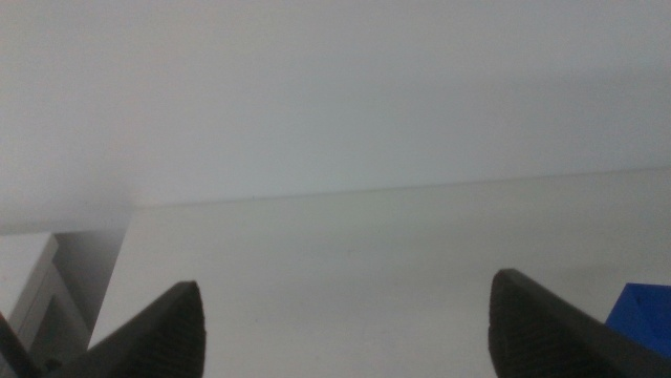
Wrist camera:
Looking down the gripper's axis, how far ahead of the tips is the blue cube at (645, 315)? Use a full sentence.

The remaining forward travel before the fingers are even with the blue cube at (645, 315) is 8.3 in.

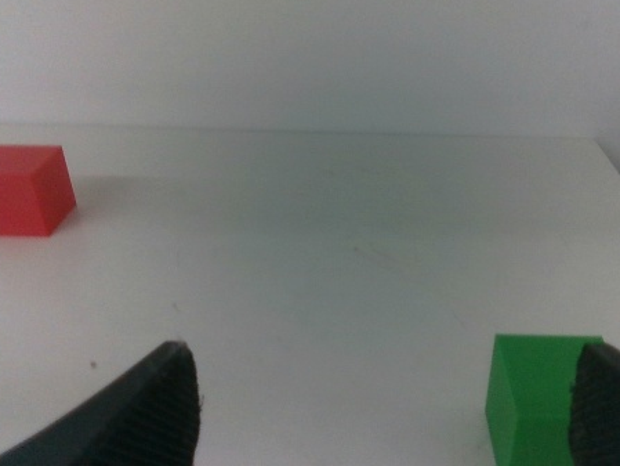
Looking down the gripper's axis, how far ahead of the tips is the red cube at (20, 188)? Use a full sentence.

The remaining forward travel before the fingers are even with the red cube at (20, 188) is 12.5 in.

